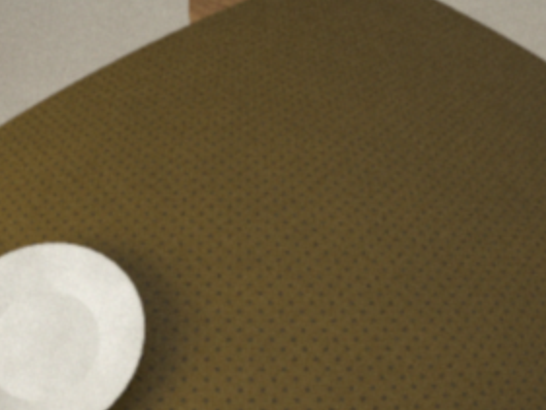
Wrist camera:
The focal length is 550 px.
the plate at (41, 342) depth estimate - 0.388 m
the plate at (41, 342) distance from the spot at (76, 218) - 0.128 m
distance camera to the spot at (445, 109) - 0.622 m
depth of the spot at (164, 111) - 0.578 m
